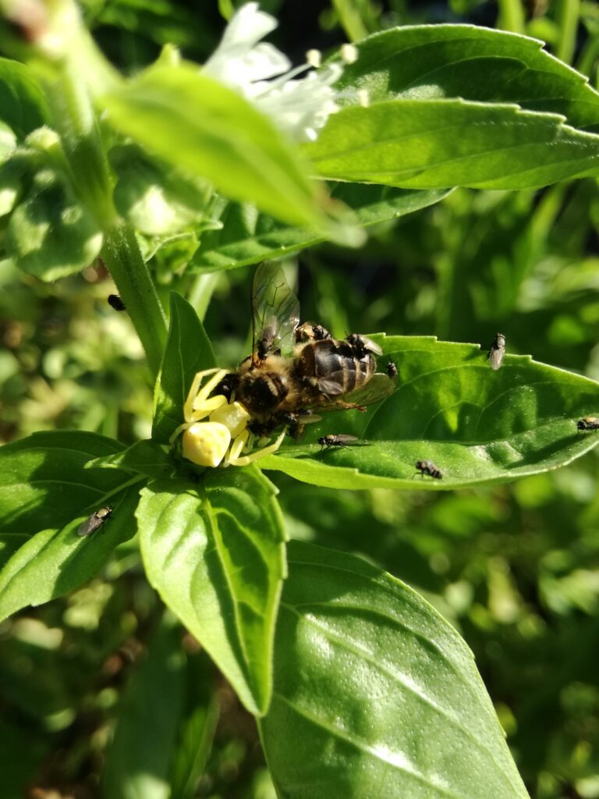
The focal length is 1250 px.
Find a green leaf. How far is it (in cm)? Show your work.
Position in the image: (281, 238)
Edge pixels: (193, 257), (444, 193)
Size in the image = √((444 - 193)² + (257 - 193)²) = 259 px
Physical size ≈ 2.1 cm
Depth = focal length × physical size / size in the image = 1250 × 2.1 / 259 = 10.1 cm
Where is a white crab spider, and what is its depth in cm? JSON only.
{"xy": [217, 427], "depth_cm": 9.6}
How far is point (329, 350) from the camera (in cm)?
10.8
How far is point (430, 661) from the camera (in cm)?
9.5
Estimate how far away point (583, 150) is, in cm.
9.0
